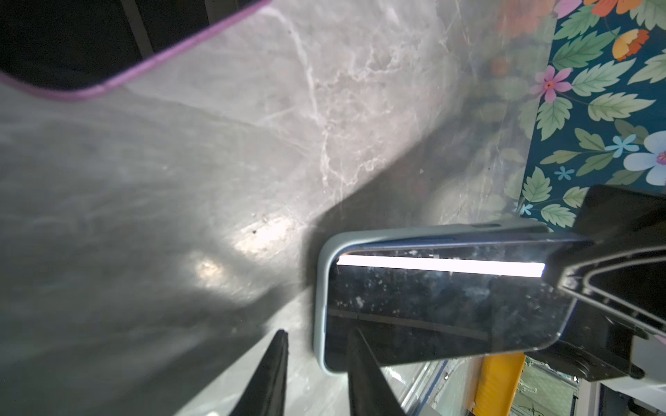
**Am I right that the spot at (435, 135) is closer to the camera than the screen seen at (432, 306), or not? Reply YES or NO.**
NO

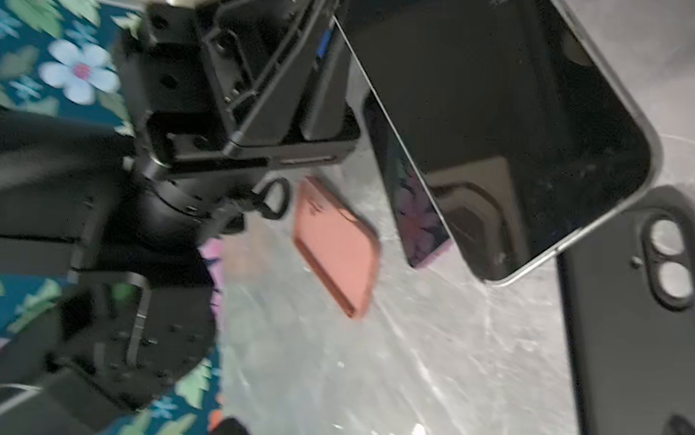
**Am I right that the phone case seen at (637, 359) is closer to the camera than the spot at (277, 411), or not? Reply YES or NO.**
YES

